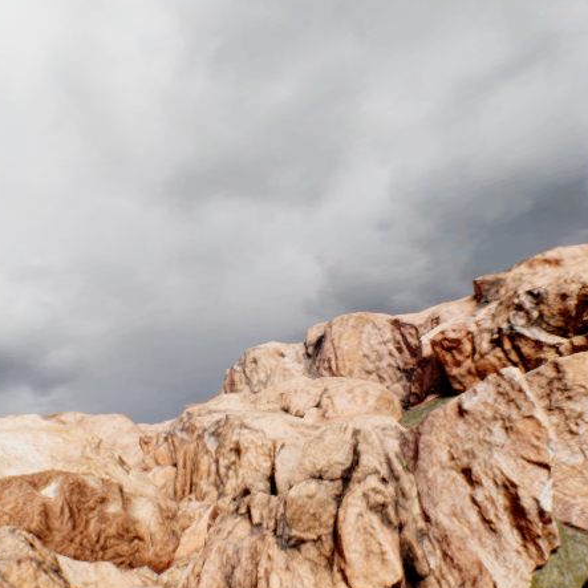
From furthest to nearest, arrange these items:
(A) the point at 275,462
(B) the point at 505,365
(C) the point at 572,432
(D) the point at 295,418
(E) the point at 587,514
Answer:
1. (D) the point at 295,418
2. (B) the point at 505,365
3. (A) the point at 275,462
4. (C) the point at 572,432
5. (E) the point at 587,514

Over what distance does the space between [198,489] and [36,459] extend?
23.6 m

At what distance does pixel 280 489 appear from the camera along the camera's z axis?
1861 cm

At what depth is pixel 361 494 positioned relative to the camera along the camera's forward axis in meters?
14.7

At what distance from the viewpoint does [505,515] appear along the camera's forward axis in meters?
13.3

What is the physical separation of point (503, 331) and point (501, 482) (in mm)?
57100

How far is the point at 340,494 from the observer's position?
15.4m

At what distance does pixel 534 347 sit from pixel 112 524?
58067mm

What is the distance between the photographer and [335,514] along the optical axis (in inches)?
600

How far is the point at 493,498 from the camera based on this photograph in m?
13.7

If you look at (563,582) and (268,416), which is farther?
(268,416)

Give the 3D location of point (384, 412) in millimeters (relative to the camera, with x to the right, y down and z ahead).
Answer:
(15376, 20842, 71883)

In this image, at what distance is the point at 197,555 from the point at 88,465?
31.9 m

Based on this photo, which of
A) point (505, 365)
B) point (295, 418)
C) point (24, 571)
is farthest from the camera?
point (295, 418)

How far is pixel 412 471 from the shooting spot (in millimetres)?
16525

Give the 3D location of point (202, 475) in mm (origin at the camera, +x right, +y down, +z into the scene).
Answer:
(-13701, 27493, 60706)

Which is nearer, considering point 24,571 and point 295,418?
point 24,571

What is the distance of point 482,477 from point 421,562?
11.6ft

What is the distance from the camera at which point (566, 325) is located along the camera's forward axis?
6010 centimetres

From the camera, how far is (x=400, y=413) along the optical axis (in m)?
75.2

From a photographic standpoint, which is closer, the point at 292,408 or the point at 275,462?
the point at 275,462

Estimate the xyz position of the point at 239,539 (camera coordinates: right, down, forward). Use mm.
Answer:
(-2210, 10009, 16273)

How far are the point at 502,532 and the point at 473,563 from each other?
1.35m
